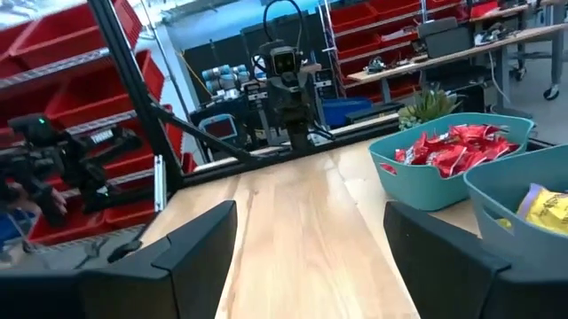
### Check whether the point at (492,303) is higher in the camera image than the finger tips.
No.

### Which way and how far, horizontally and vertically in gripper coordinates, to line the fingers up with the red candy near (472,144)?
Right by 0.252 m, down by 0.062 m.

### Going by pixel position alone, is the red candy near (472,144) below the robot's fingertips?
No.

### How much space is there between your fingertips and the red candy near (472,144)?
0.388 m.

